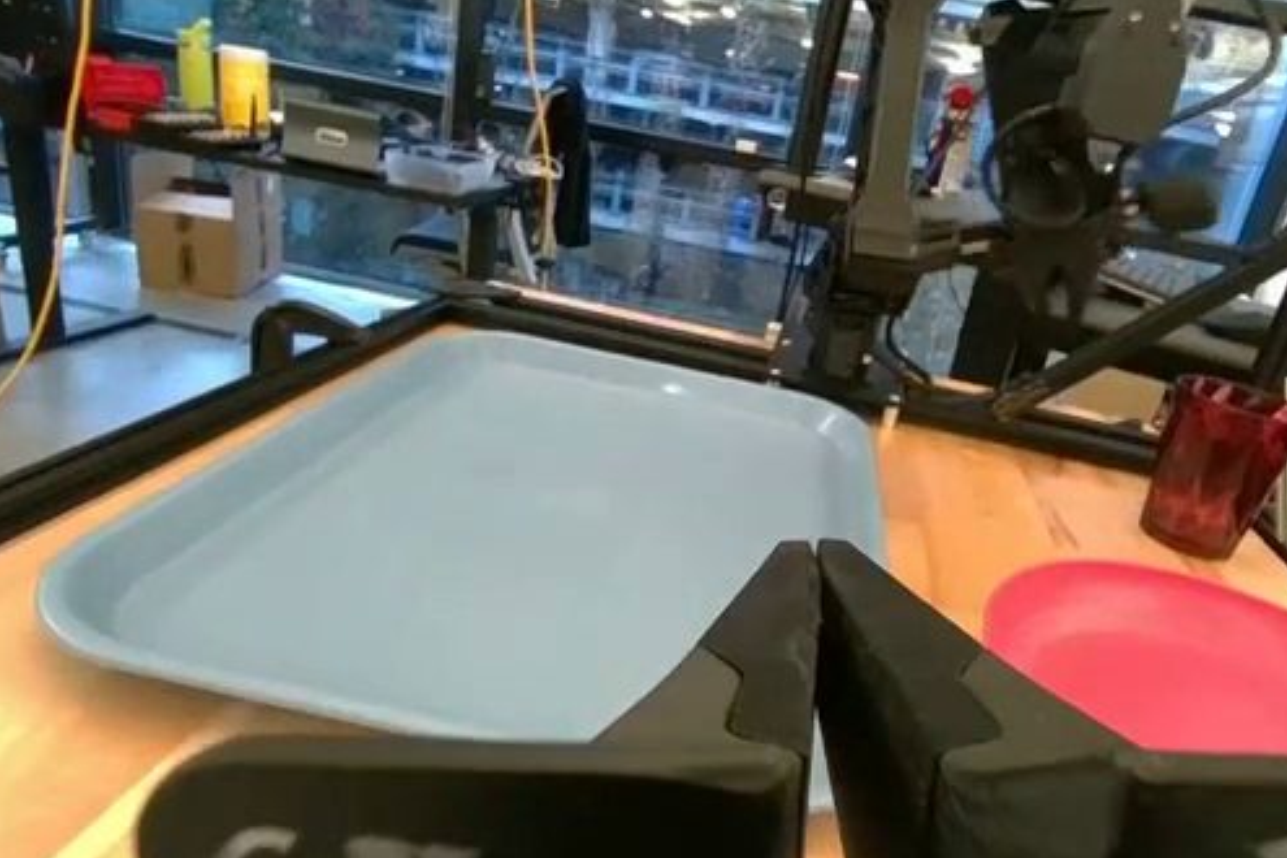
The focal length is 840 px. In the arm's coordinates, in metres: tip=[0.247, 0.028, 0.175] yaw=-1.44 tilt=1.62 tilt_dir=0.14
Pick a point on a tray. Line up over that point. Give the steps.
Tray: pixel (453, 562)
Going straight down, the gripper lands: below the picture
Offset right in the picture ≈ -0.123 m
Offset up in the picture ≈ 0.294 m
Picture right, in the arm's axes = (cos(yaw), sin(yaw)) = (cos(-1.44), sin(-1.44)) = (0.130, -0.991)
Picture up, in the arm's axes = (-sin(yaw), cos(yaw)) = (0.991, 0.130)
Move = offset right × picture right + offset up × picture up = -0.123 × (0.130, -0.991) + 0.294 × (0.991, 0.130) = (0.275, 0.160) m
New position = tip + move = (0.247, 0.028) + (0.275, 0.160) = (0.522, 0.188) m
Distance to move = √(0.275² + 0.160²) = 0.318 m
Already lined up (within 0.02 m)? 0.318 ≥ 0.02, so no
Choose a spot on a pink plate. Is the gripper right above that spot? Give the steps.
Pink plate: pixel (1194, 666)
Going straight down, the gripper lands: below the picture
Offset right in the picture ≈ 0.280 m
Offset up in the picture ≈ 0.304 m
Picture right, in the arm's axes = (cos(yaw), sin(yaw)) = (cos(-1.44), sin(-1.44)) = (0.130, -0.991)
Picture up, in the arm's axes = (-sin(yaw), cos(yaw)) = (0.991, 0.130)
Move = offset right × picture right + offset up × picture up = 0.280 × (0.130, -0.991) + 0.304 × (0.991, 0.130) = (0.338, -0.238) m
New position = tip + move = (0.247, 0.028) + (0.338, -0.238) = (0.585, -0.210) m
Distance to move = √(0.338² + (-0.238)²) = 0.413 m
Lined up (within 0.02 m)? 0.413 ≥ 0.02, so no
